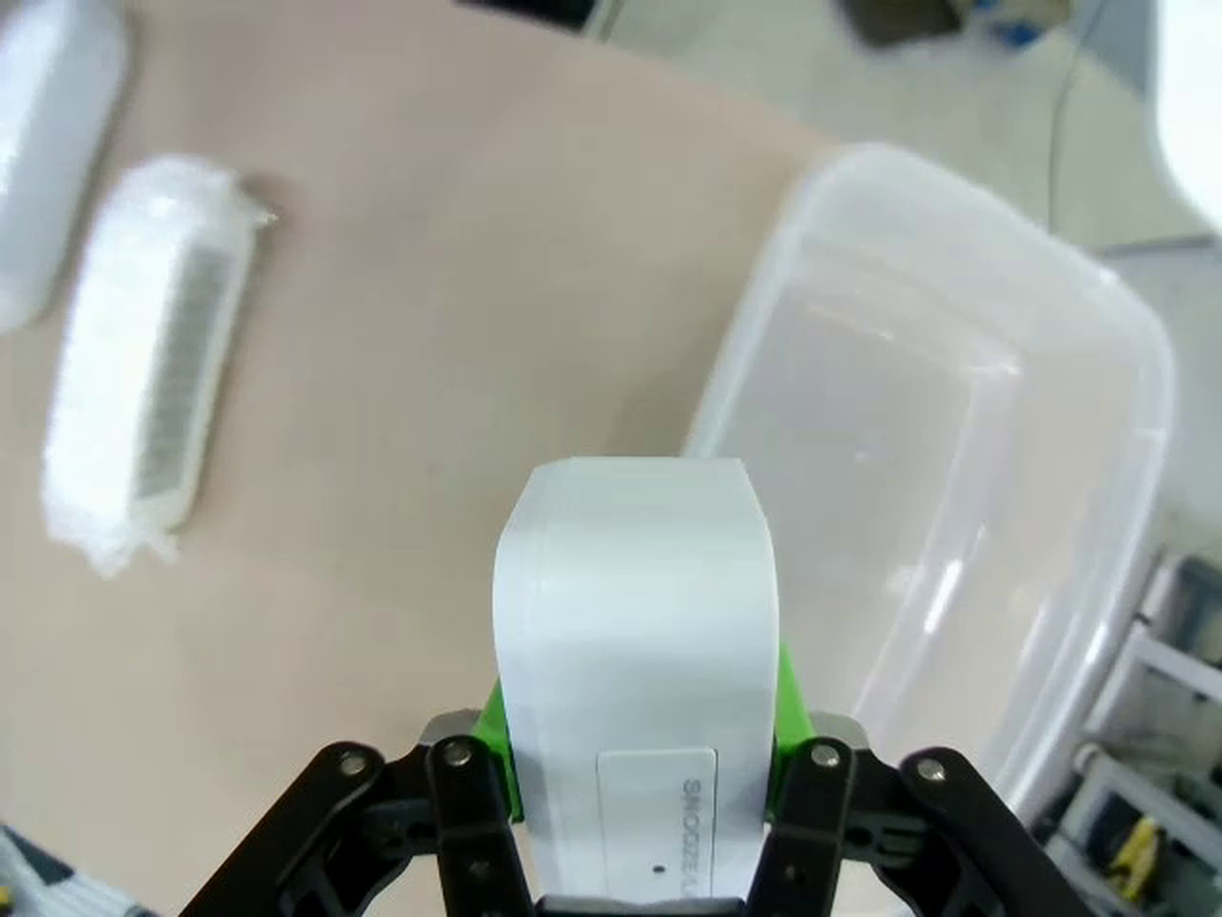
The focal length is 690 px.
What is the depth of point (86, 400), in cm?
22.4
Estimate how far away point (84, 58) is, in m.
0.222
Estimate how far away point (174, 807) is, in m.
0.334
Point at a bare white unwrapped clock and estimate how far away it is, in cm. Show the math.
Position in the image: (640, 633)
Edge pixels: (501, 681), (776, 681)
Apparent size = 776 − 501 = 275 px
Real size ≈ 4.3 cm
Depth = focal length × real size ÷ apparent size = 690 × 4.3 ÷ 275 = 10.8 cm
